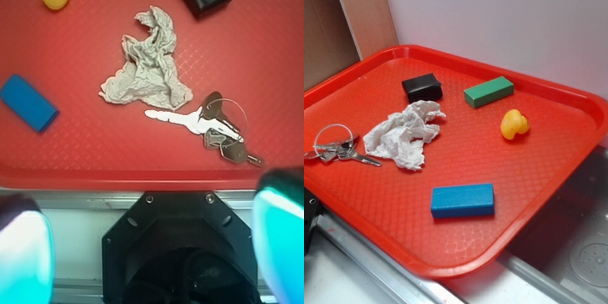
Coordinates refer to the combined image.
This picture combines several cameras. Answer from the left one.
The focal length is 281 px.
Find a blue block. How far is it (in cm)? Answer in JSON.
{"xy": [26, 103], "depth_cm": 27.6}
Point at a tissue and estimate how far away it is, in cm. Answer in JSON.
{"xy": [146, 62], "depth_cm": 26.8}
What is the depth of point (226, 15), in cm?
30.0
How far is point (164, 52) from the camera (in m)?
0.271
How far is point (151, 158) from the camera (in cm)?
28.7
